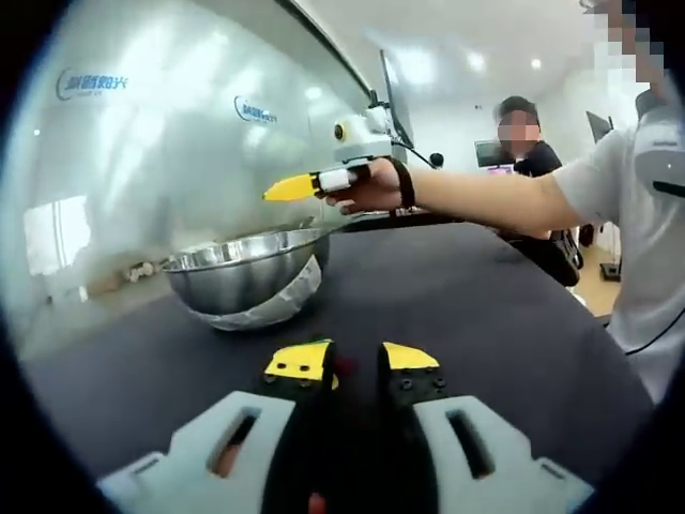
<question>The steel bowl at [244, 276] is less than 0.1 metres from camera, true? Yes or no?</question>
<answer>No</answer>
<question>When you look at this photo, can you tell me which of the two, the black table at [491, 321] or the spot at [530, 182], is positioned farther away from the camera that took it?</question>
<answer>The spot at [530, 182].</answer>
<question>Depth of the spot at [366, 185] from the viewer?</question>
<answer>Approximately 31.1 centimetres.</answer>
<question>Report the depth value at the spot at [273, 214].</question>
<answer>About 88.7 centimetres from the camera.</answer>
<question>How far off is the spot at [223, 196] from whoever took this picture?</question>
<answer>Close to 64.3 centimetres.</answer>
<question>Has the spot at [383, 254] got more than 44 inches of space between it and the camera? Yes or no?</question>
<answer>No</answer>
